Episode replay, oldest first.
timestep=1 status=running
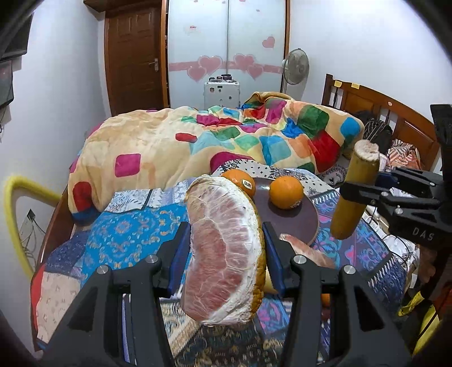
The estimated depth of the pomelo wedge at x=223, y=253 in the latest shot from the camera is 0.1 metres.
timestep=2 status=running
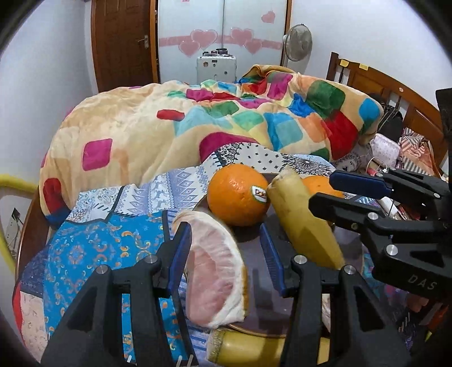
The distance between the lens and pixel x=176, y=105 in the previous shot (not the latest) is 1.8 metres.
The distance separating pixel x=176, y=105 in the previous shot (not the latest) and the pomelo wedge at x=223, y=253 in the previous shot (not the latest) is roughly 2.0 metres.
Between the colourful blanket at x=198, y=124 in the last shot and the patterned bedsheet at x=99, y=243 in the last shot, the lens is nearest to the patterned bedsheet.
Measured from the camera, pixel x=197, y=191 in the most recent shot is 0.3 metres away.
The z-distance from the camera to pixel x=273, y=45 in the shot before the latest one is 1.6 metres.
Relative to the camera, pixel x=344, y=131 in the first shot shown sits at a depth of 0.5 metres.
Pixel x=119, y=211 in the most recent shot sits 0.3 metres from the camera.
